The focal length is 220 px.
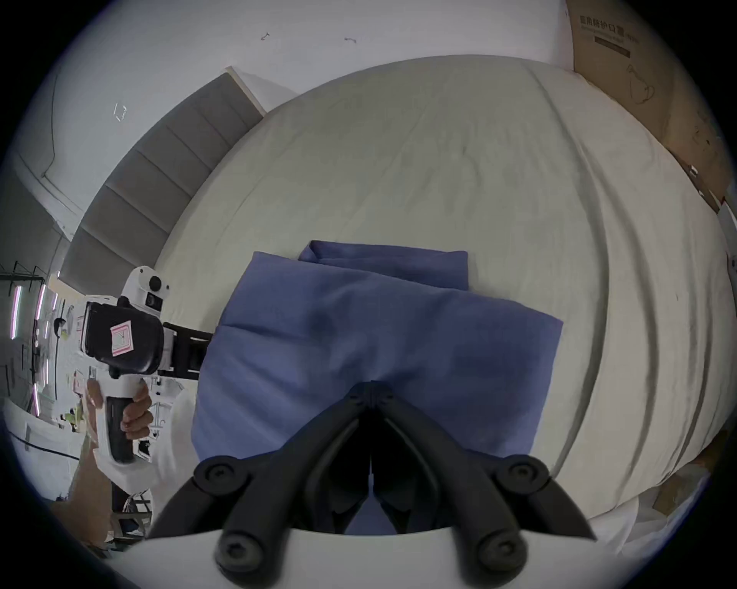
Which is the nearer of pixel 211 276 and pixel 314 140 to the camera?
pixel 211 276

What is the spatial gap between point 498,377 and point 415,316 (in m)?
0.060

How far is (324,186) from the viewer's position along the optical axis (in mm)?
241

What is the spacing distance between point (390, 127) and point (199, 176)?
31.83 inches

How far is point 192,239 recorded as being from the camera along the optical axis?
0.371 meters

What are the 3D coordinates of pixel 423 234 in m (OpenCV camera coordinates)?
(0.044, -0.048, 0.165)

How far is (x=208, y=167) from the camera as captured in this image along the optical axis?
0.628 metres

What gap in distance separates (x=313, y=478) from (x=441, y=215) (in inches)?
7.28

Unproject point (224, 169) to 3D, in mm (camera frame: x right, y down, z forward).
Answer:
(-457, -399, 520)

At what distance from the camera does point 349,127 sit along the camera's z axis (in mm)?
299

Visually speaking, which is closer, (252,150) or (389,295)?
(389,295)

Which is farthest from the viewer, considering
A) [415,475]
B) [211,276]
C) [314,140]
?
[314,140]

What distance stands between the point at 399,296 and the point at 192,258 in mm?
416

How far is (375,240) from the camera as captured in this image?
180mm

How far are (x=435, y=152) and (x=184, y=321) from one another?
413 mm

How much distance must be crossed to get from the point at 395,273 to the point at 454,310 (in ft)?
0.181

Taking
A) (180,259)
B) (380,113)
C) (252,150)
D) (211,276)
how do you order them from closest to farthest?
(211,276), (380,113), (180,259), (252,150)

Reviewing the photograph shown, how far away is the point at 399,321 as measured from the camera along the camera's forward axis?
12.9cm

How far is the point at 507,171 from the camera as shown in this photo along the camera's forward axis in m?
0.161

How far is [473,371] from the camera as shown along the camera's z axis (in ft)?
0.349

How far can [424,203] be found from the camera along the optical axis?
0.584ft

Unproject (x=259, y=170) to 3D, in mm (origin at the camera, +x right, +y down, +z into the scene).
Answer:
(-223, -255, 362)

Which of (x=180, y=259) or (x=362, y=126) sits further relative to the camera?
(x=180, y=259)
